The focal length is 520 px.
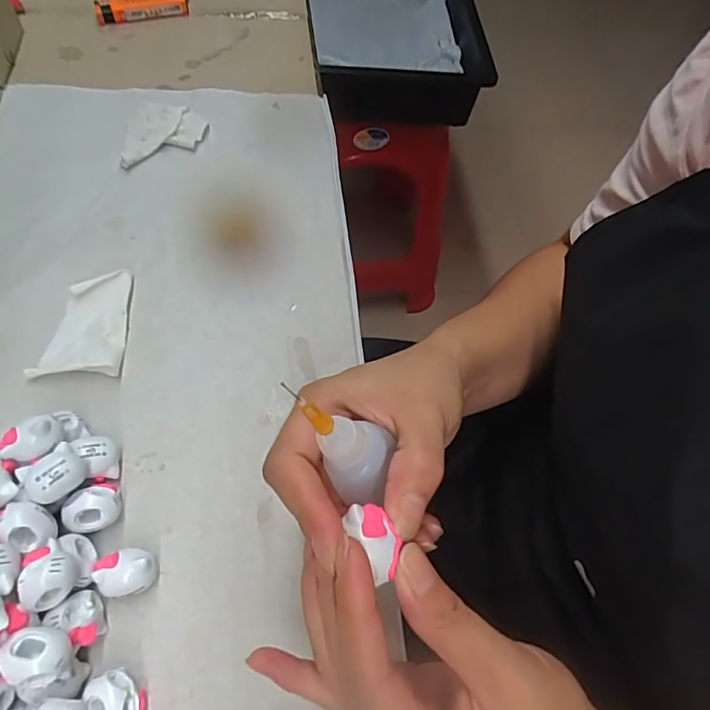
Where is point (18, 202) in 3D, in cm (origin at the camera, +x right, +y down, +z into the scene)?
(-23.6, -10.7, 36.2)

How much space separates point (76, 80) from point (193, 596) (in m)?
0.45

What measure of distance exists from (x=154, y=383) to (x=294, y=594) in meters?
0.14

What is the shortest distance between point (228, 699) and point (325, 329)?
0.648 ft

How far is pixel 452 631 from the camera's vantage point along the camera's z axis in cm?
16.5

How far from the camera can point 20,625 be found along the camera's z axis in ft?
0.69

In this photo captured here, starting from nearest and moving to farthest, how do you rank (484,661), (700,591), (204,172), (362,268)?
(484,661) < (700,591) < (204,172) < (362,268)

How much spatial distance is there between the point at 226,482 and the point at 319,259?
0.16 meters

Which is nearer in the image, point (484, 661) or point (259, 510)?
point (484, 661)

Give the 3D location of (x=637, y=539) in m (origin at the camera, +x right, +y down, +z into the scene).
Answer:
(0.116, 0.076, 0.212)

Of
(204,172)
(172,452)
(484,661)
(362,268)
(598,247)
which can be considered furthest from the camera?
(362,268)

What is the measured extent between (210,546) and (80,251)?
0.21 m

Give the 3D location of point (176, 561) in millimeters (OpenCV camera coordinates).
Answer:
(-88, 102, 255)

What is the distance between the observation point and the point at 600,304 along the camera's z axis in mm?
248

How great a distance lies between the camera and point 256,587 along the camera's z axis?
25.0 centimetres

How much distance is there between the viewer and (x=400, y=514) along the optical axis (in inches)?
7.00

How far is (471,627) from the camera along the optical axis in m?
0.17

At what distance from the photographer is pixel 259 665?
190 millimetres

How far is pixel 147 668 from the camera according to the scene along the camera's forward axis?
233 mm

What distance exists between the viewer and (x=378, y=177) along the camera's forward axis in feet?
3.71

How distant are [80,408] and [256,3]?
0.59 meters

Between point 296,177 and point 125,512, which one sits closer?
point 125,512

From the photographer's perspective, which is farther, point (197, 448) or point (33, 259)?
point (33, 259)
